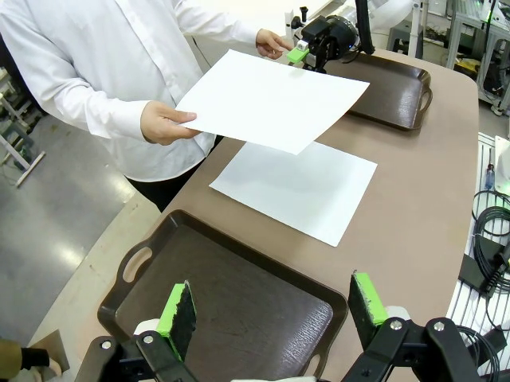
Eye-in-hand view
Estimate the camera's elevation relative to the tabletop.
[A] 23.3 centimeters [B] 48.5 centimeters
B
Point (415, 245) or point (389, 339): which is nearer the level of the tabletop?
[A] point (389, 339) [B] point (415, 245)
B
